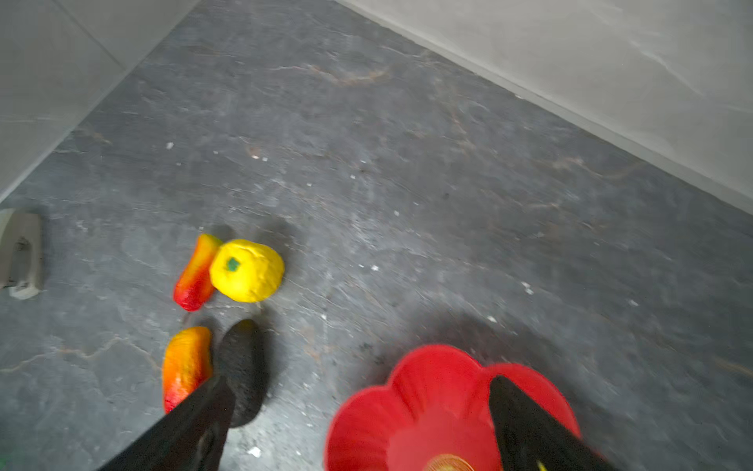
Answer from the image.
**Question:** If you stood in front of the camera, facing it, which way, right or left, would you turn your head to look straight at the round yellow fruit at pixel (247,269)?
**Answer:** right

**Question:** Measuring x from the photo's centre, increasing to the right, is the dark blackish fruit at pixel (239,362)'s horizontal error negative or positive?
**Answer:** negative

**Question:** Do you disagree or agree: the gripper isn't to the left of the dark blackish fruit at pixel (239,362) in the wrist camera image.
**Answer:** agree

